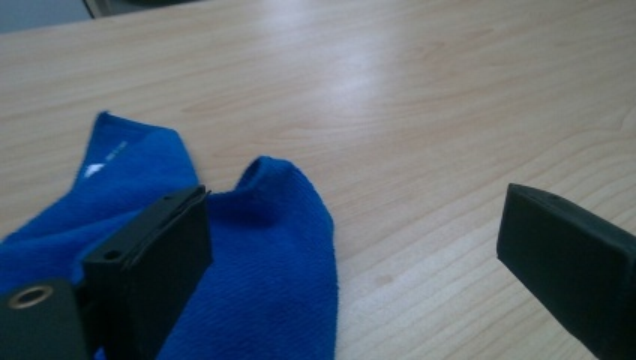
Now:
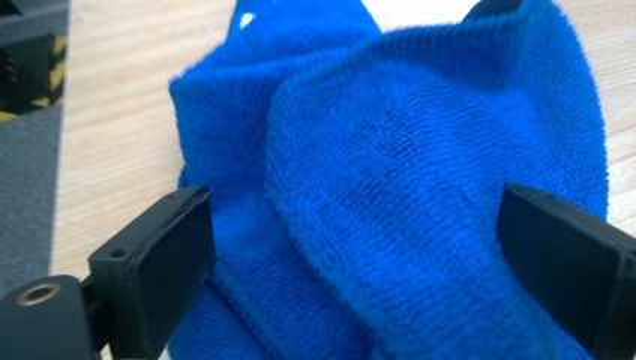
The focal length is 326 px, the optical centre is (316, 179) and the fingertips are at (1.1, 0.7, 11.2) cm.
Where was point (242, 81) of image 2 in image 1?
[49, 249]
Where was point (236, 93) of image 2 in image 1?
[43, 259]
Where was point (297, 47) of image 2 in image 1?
[115, 206]
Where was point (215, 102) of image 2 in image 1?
[23, 268]
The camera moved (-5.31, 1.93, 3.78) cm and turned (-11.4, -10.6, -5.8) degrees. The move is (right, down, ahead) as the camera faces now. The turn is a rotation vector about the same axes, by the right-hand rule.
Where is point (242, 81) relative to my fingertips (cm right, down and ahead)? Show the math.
Same point in image 1: (49, 249)
Lens distortion: small
Without the rotation = (49, 249) rotated by (11.4, 10.6, 5.8) degrees = (138, 158)
Parallax in x = 138 − 242 = -104 px
Pixels from centre = 138 − 316 = -178 px
Depth = (focal length × move right − pixels from centre × move ahead) ÷ parallax = (326 × (-5.31) − (-178) × 3.78) ÷ (-104) = (-1731.06 − (-672.84)) ÷ (-104) = -1058.22 ÷ (-104) = 10.2 cm
Right of the camera = (x − centre x) × depth ÷ focal length = (242 − 316) × 10.2 ÷ 326 = -2.3 cm
Down from the camera = (y − centre y) × depth ÷ focal length = (81 − 179) × 10.2 ÷ 326 = -3.1 cm
From the fingertips = (right, down, depth) − fingertips = (-2.3, -3.1, 10.2) − (1.1, 0.7, 11.2) = (-3.4, -3.8, -1.0) cm
Between the fingers? no
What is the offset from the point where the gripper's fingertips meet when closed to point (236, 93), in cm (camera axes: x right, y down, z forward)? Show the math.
Same point in image 1: (43, 259)
Lens distortion: small
Without the rotation = (43, 259) rotated by (11.4, 10.6, 5.8) degrees = (134, 166)
Parallax in x = 134 − 236 = -102 px
Pixels from centre = 134 − 316 = -182 px
Depth = (focal length × move right − pixels from centre × move ahead) ÷ parallax = (326 × (-5.31) − (-182) × 3.78) ÷ (-102) = (-1731.06 − (-687.96)) ÷ (-102) = -1043.1 ÷ (-102) = 10.2 cm
Right of the camera = (x − centre x) × depth ÷ focal length = (236 − 316) × 10.2 ÷ 326 = -2.5 cm
Down from the camera = (y − centre y) × depth ÷ focal length = (93 − 179) × 10.2 ÷ 326 = -2.7 cm
From the fingertips = (right, down, depth) − fingertips = (-2.5, -2.7, 10.2) − (1.1, 0.7, 11.2) = (-3.6, -3.4, -1.0) cm
Between the fingers? no
